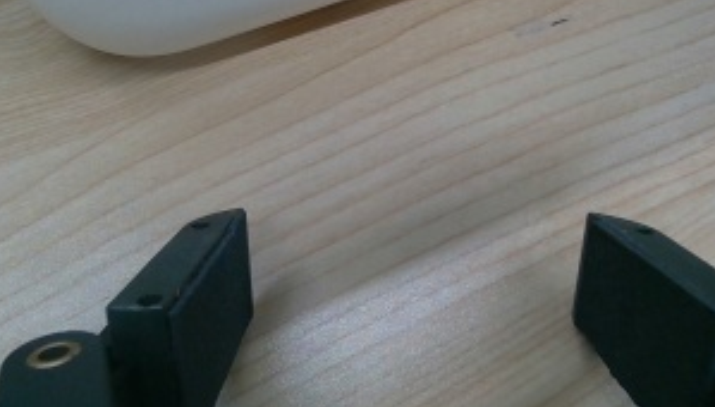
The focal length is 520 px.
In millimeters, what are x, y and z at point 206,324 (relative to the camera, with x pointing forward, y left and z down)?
(73, 21, 17)

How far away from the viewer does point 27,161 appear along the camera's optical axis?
12.7cm

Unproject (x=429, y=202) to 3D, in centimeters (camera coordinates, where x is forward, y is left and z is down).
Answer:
(12.1, -1.7, 0.0)

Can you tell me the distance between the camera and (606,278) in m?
0.083

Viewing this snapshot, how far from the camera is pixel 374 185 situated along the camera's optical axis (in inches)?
4.87

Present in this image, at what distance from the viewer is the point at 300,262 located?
0.374ft

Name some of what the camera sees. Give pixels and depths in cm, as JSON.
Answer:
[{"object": "table", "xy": [431, 147], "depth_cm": 12.9}]

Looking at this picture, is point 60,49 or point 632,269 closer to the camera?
point 632,269

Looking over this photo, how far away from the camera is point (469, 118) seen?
0.133 metres

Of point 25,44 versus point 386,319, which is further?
point 25,44

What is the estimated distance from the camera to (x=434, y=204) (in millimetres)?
121

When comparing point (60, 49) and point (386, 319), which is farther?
point (60, 49)

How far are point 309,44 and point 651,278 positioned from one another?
0.108m

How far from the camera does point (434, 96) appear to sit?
137 millimetres

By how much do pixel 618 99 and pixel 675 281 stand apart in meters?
0.084

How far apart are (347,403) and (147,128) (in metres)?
0.084

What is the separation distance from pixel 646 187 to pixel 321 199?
0.254 ft

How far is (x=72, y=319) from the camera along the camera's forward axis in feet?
0.352
